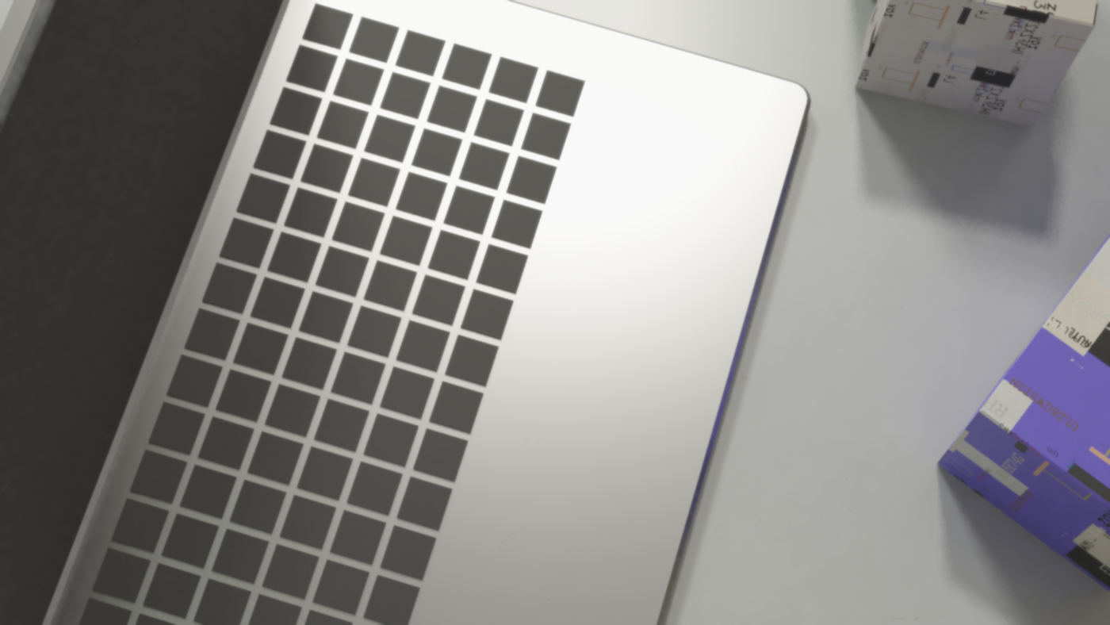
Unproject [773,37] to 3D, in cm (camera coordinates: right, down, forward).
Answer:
(8.7, -11.0, 83.9)

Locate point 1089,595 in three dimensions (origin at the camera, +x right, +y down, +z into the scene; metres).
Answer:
(0.196, 0.104, 0.769)

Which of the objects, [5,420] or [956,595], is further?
[956,595]

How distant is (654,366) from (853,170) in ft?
0.386

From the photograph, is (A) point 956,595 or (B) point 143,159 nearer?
(B) point 143,159

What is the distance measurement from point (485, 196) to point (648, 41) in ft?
0.301

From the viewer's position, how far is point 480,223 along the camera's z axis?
79.5 cm

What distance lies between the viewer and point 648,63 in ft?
2.690

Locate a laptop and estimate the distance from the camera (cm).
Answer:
(366, 308), 78.2 cm

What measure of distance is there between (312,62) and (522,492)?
19.0 centimetres

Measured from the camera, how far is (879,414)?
2.588 feet

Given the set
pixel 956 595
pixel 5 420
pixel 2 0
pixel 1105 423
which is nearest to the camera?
pixel 5 420

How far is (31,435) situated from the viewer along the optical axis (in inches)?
26.83

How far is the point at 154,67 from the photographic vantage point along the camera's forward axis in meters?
0.705

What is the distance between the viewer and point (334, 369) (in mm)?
775

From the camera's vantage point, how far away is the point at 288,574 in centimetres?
74.8

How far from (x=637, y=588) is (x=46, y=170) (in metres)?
0.259

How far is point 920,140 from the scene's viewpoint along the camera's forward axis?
2.710 ft
